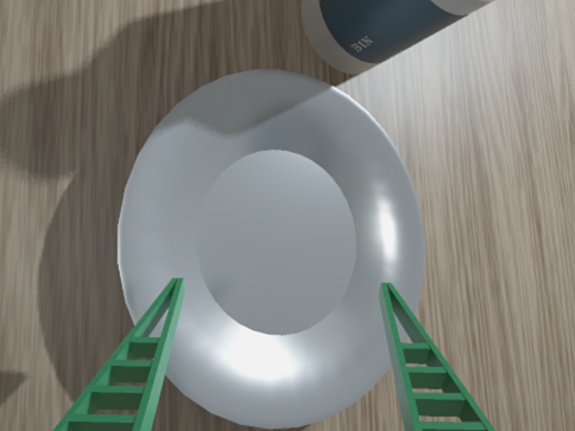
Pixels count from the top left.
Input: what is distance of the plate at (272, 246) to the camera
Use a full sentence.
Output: From the lens, the plate at (272, 246) is about 19.4 centimeters away.
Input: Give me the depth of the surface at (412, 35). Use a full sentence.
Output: The estimated depth of the surface at (412, 35) from the camera is 19.2 centimeters.
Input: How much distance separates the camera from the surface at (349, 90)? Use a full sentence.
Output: The range from the camera to the surface at (349, 90) is 23.1 centimeters.
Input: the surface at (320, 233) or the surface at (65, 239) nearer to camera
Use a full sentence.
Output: Looking at the surface at (320, 233) and the surface at (65, 239), what sits nearer the lens is the surface at (65, 239).
